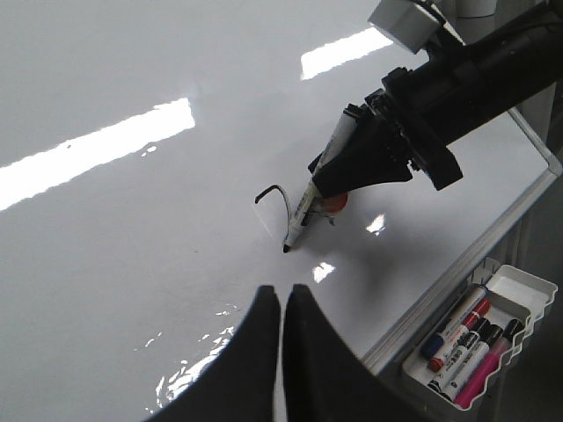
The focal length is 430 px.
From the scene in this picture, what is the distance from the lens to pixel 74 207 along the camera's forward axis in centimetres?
30.3

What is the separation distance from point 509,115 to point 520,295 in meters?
0.28

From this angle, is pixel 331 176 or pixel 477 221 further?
pixel 477 221

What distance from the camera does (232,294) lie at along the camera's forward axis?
0.34 meters

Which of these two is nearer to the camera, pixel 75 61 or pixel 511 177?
pixel 75 61

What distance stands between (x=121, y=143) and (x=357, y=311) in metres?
0.24

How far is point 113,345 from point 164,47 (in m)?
0.25

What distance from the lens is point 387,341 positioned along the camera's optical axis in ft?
1.25

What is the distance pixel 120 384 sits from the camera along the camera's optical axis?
0.918 ft

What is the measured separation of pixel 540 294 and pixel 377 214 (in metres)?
0.41

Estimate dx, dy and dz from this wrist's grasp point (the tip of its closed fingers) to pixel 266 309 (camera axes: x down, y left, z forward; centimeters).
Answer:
(-0.7, 0.3, -2.1)

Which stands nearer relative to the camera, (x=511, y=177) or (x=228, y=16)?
(x=228, y=16)

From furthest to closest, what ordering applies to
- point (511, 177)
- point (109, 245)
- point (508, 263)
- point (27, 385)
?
point (508, 263), point (511, 177), point (109, 245), point (27, 385)

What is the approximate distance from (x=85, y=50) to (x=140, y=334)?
224 mm

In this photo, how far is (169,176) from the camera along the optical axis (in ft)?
1.13

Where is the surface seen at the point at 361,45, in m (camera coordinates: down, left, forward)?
(-0.177, -0.095, 0.520)

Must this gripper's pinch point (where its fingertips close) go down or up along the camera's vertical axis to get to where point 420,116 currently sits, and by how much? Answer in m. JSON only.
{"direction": "up", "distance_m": 0.086}

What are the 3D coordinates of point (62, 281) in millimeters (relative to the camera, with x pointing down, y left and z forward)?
(57, 143, 284)

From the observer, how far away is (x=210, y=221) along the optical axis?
34.7 centimetres

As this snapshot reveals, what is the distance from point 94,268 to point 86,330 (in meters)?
0.04

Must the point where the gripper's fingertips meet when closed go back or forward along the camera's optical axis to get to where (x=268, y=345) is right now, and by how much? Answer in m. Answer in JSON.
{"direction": "back", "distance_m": 0.035}

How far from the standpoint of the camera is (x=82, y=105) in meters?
0.33

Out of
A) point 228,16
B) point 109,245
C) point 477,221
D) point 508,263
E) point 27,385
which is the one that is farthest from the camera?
point 508,263

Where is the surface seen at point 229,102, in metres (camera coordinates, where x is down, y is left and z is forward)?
(-0.084, 0.048, 0.398)

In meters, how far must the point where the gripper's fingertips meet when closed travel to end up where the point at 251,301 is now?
0.23

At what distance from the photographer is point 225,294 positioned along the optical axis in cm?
33.2

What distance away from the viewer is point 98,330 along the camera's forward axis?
0.933 ft
